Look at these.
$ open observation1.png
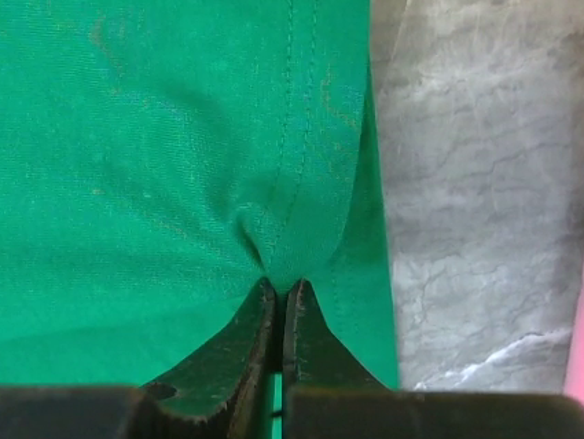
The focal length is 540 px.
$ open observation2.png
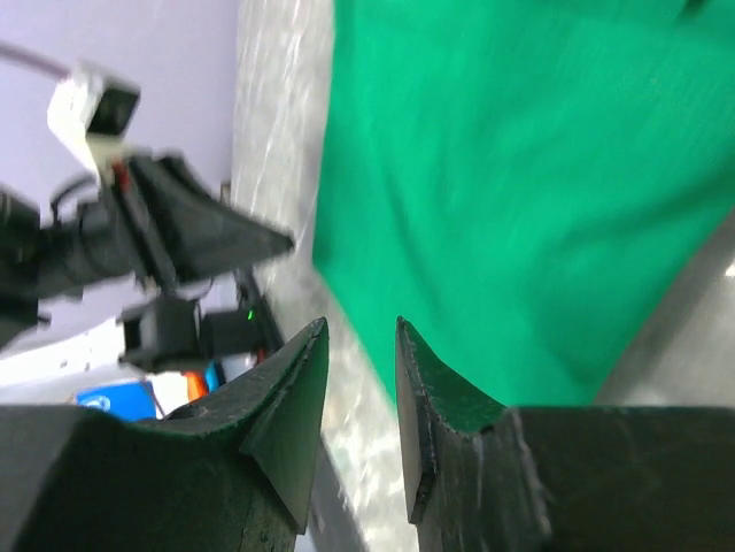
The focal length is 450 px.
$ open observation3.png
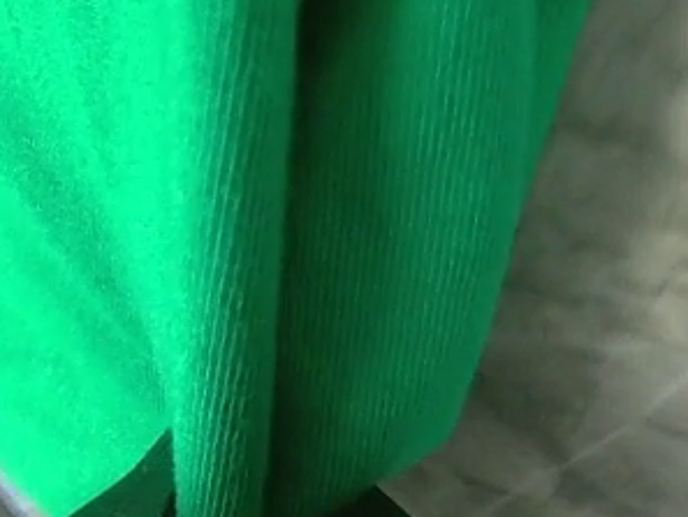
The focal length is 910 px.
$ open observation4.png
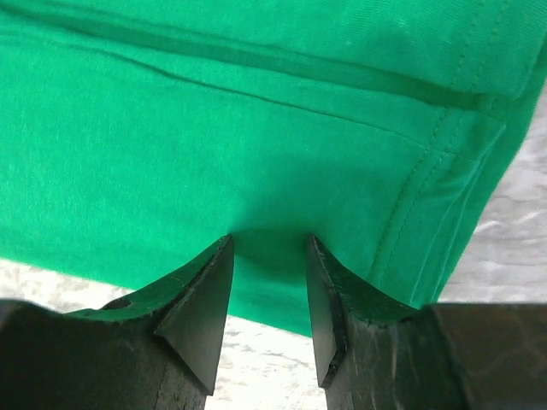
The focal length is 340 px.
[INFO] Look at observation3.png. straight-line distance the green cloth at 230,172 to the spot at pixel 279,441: 31 millimetres
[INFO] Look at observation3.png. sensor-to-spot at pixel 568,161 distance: 93 millimetres
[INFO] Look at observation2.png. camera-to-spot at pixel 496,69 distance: 173 millimetres
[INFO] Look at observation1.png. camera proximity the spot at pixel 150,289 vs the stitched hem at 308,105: the stitched hem at 308,105
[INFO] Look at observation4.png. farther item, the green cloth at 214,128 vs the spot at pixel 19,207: the spot at pixel 19,207
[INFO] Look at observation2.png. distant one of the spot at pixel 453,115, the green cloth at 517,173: the spot at pixel 453,115
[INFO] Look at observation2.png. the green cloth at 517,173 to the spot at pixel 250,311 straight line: 451 millimetres
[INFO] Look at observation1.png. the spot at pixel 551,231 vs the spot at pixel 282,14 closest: the spot at pixel 282,14
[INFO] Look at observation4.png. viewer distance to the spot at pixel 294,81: 120 millimetres
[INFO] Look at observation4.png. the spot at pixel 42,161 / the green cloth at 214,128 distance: 79 millimetres
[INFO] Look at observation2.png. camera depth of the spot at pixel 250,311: 560 millimetres
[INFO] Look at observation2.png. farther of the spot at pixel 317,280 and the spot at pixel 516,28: the spot at pixel 317,280
